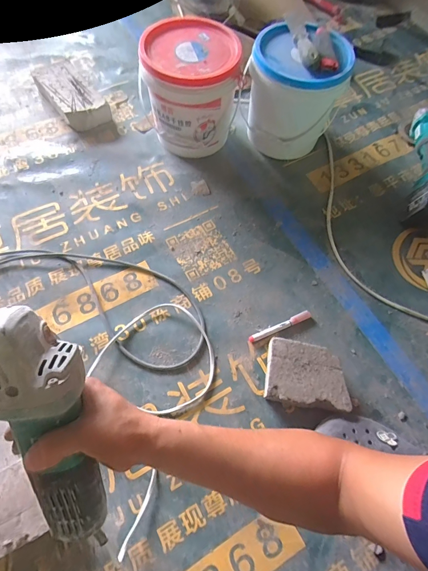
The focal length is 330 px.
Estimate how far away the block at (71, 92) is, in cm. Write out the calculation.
Endpoints: (44, 66), (99, 126)
True size ≈ 21.0 cm
Size in pixels = sqrt((99 - 44)^2 + (126 - 66)^2) = 81 px
Distance from the camera = focal length * true size / size in pixels = 330 * 21.0 / 81 = 85.6 cm
